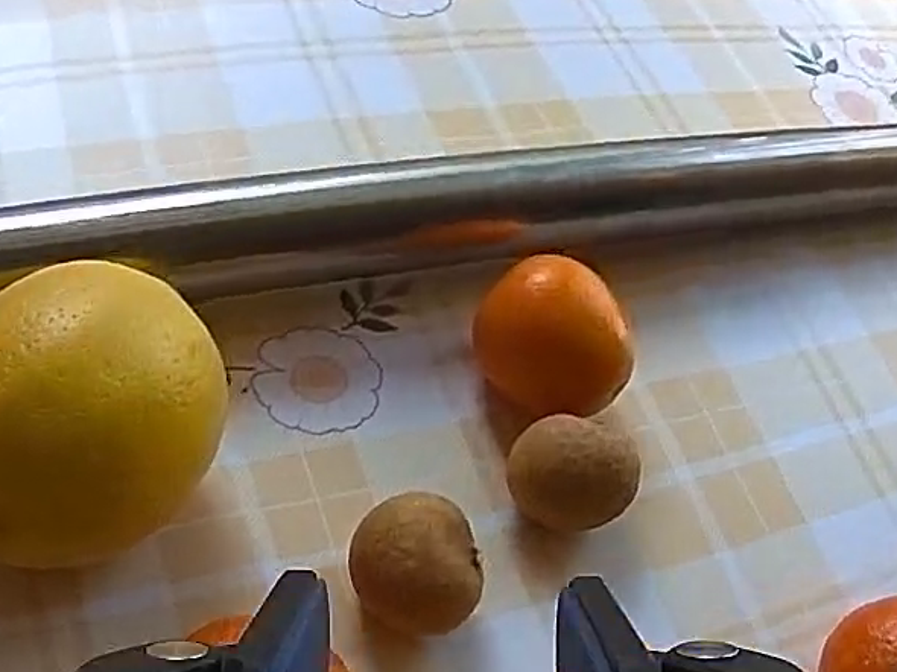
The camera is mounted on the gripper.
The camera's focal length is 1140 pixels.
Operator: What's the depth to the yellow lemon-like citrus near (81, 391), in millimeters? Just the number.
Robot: 197
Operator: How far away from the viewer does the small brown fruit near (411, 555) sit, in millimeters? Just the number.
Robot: 222
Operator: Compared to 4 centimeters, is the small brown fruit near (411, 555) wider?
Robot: no
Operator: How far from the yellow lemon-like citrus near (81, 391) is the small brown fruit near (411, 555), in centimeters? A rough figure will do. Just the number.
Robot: 7
